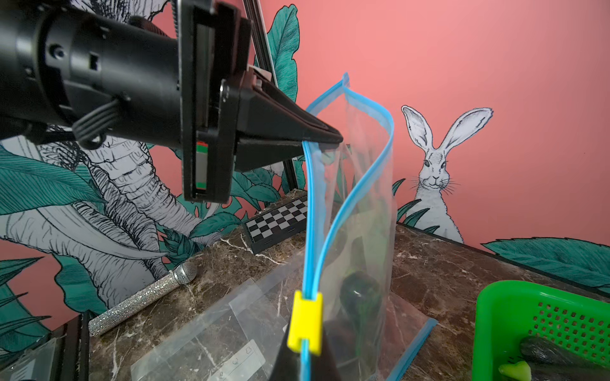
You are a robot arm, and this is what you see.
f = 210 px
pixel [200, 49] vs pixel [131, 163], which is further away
Pixel [131, 163].
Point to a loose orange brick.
Loose orange brick not found.
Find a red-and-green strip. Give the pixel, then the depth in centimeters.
[201, 165], 12 cm
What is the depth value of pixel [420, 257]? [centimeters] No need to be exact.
49 cm.
